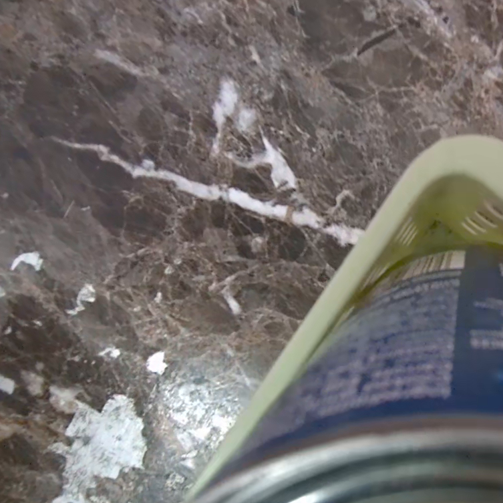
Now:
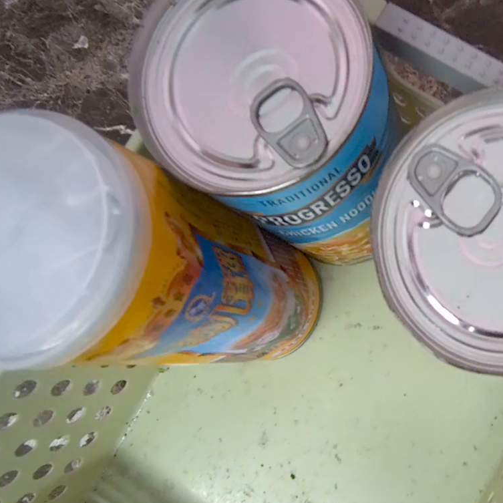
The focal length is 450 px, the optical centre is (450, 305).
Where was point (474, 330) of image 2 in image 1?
out of view
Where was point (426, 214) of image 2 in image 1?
out of view
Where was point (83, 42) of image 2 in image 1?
out of view
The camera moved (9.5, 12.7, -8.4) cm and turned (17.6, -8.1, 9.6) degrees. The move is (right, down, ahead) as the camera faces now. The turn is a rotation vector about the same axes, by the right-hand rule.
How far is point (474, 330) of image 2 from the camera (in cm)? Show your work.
In image 1: out of view, so can't triangulate
Depth ≈ 13.9 cm
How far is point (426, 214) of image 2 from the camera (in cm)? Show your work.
In image 1: out of view, so can't triangulate
Depth ≈ 14.3 cm
